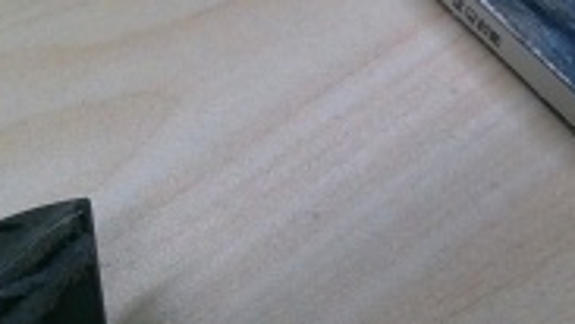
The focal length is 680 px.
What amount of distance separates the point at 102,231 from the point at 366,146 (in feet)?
0.14

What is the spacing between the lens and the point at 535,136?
0.11 meters

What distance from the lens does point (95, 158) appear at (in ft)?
0.37

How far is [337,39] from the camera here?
0.12 meters

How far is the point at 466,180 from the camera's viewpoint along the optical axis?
103 millimetres

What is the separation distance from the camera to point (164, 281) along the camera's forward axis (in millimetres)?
102

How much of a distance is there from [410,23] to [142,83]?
4.7cm

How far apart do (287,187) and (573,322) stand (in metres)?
0.05

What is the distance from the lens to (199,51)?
4.80 inches

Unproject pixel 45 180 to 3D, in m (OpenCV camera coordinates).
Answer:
(-0.038, 0.003, 0.113)

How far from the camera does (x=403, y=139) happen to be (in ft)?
0.36

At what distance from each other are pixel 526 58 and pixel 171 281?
6.5 cm

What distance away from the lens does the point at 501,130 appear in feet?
0.35

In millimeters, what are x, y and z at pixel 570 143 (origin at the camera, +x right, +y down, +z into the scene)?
(45, -3, 104)

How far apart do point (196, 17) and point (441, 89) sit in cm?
4.6

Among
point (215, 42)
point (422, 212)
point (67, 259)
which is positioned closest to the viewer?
point (67, 259)

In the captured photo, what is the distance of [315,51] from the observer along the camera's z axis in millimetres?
119

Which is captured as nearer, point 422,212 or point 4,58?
point 422,212

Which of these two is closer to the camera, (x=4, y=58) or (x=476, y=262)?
(x=476, y=262)

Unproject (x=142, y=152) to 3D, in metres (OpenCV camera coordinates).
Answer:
(-0.023, -0.001, 0.113)

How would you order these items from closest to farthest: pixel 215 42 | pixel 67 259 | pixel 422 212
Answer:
1. pixel 67 259
2. pixel 422 212
3. pixel 215 42

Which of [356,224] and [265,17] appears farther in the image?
[265,17]

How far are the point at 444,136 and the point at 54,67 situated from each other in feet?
0.22
